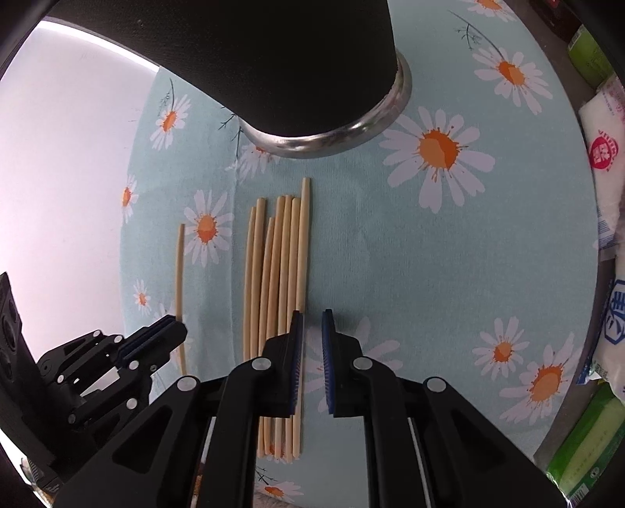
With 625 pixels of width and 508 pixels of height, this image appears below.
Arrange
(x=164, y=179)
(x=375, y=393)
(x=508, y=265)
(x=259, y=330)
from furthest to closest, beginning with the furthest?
(x=164, y=179) > (x=259, y=330) > (x=508, y=265) > (x=375, y=393)

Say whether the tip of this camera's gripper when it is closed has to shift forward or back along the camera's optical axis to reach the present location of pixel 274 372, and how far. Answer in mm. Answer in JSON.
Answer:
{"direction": "back", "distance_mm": 55}

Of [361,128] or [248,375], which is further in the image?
[361,128]

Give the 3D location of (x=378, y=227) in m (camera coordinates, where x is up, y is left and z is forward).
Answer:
(0.016, -0.034, 0.117)

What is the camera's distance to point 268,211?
13.9 centimetres

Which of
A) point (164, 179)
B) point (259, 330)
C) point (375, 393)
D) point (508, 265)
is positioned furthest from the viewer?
point (164, 179)

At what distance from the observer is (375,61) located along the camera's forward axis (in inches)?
2.97

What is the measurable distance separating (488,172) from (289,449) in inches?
8.89

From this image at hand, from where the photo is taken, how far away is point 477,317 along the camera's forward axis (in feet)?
0.326

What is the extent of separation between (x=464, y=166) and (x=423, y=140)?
26 mm

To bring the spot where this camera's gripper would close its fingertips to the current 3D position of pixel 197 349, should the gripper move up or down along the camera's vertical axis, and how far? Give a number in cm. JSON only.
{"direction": "down", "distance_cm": 3.6}

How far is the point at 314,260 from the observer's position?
0.130m

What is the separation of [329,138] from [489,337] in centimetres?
13.8

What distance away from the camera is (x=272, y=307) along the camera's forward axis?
138mm

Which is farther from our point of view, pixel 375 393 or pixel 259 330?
pixel 259 330

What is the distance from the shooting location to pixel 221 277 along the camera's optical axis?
0.503 ft

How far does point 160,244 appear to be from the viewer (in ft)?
0.585

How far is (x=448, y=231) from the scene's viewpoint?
0.104m

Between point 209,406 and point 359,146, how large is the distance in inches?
5.33

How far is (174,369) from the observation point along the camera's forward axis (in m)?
0.182

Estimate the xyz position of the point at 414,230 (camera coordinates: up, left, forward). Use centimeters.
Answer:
(1.4, -5.2, 11.1)

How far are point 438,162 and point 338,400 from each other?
11.7 cm

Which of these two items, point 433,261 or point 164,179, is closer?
point 433,261

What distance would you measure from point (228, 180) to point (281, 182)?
41 mm

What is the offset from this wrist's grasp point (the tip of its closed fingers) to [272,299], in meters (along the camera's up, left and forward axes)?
(0.013, 0.023, 0.008)

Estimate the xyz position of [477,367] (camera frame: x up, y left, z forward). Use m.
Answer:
(-0.059, -0.092, 0.099)

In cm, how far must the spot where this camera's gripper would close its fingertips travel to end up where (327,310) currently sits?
1.5
